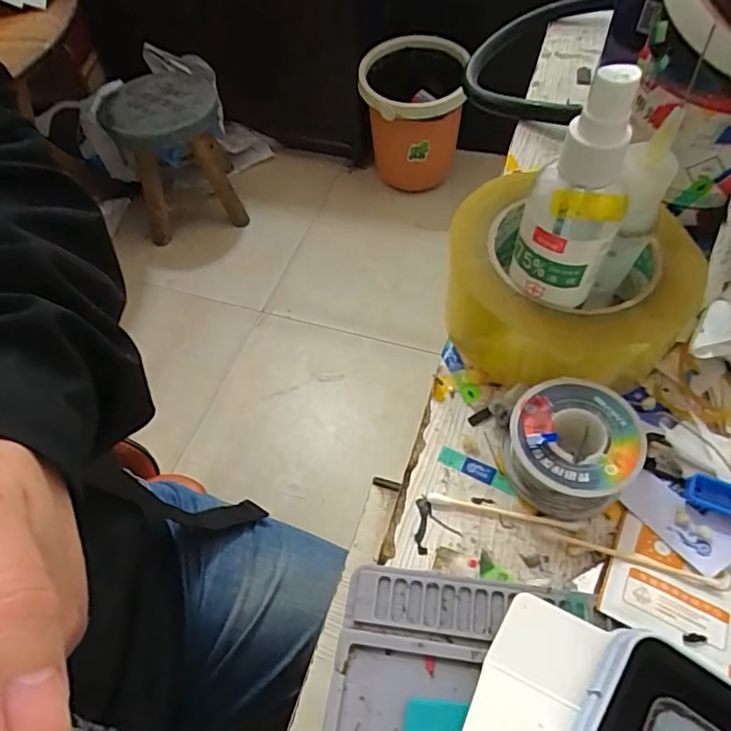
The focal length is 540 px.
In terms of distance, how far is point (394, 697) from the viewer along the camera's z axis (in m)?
0.200

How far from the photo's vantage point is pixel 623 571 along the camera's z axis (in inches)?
8.70

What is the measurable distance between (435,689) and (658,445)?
0.480ft

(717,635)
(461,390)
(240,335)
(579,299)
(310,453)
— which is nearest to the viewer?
(717,635)

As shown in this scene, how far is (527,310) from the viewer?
252 mm

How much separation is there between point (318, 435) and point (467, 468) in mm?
861

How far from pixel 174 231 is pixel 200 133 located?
314 mm

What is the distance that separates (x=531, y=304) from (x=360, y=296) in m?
1.110

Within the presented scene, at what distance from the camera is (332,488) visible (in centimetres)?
102.3

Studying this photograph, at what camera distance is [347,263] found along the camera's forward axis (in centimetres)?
135.8

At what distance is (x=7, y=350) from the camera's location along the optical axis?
187 millimetres

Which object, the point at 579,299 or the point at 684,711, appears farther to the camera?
the point at 579,299

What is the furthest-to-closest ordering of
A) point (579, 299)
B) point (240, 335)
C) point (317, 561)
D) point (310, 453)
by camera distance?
point (240, 335) > point (310, 453) > point (317, 561) > point (579, 299)

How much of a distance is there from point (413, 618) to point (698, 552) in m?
0.121

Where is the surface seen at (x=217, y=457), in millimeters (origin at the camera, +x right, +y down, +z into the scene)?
(-290, 180, 1055)

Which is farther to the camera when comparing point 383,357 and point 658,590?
point 383,357

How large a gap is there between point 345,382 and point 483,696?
97.5 cm

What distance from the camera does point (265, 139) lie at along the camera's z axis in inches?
58.03

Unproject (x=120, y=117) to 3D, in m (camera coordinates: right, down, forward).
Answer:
(-0.545, -0.551, 1.197)

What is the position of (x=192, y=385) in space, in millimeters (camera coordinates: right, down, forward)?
(-371, 42, 1156)

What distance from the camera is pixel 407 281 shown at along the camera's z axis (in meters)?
1.324

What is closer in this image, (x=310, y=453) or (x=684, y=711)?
(x=684, y=711)

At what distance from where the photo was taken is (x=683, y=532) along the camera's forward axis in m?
0.228
